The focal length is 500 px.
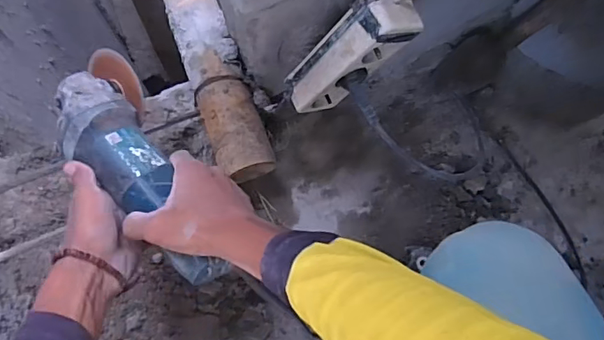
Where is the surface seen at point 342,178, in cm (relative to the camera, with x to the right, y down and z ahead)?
(6.1, 1.0, 74.7)

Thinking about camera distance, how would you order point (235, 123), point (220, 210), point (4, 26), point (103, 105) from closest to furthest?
point (220, 210), point (103, 105), point (235, 123), point (4, 26)

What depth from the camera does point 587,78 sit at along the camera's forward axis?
2.533ft

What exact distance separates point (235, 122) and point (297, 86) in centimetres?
14.0

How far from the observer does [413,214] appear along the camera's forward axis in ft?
2.32

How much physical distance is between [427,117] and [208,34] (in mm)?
352

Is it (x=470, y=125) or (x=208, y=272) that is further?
(x=470, y=125)

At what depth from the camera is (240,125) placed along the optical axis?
631 mm

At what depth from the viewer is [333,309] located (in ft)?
1.14

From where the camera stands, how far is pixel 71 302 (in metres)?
0.39

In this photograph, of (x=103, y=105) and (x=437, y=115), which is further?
(x=437, y=115)

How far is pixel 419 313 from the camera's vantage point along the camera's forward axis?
313 millimetres

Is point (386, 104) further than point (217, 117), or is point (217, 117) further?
point (386, 104)

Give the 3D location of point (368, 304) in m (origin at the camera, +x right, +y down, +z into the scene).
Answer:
(0.044, 0.087, 0.335)

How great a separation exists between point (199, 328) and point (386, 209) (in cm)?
29.7

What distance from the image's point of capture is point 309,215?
736 mm

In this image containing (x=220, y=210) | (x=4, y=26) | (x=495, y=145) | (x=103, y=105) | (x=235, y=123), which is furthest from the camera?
(x=4, y=26)

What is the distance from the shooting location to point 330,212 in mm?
736

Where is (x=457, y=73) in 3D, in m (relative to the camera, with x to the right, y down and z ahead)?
(0.245, -0.153, 0.767)

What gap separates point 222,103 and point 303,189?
187 mm

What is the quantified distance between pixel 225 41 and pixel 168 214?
1.003 ft

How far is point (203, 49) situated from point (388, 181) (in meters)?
0.32

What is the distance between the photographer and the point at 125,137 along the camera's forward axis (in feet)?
1.63
